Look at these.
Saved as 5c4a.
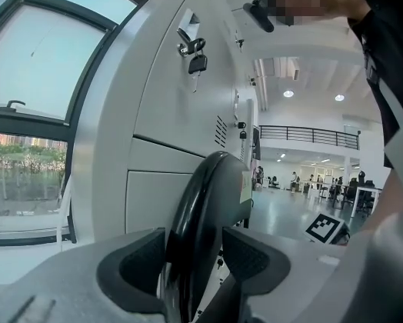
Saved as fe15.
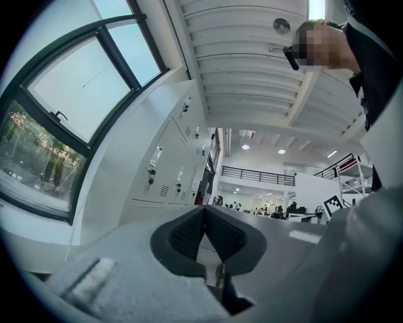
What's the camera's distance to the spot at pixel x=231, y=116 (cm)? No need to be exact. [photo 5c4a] 33 cm
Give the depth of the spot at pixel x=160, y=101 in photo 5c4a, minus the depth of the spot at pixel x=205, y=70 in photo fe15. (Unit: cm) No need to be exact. -118 cm
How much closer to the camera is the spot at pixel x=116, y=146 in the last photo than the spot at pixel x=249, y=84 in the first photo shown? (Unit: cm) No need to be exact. 20 cm
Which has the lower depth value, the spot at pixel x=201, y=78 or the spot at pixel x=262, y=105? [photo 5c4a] the spot at pixel x=201, y=78
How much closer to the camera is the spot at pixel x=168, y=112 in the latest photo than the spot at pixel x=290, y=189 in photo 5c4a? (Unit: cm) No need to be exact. 570 cm
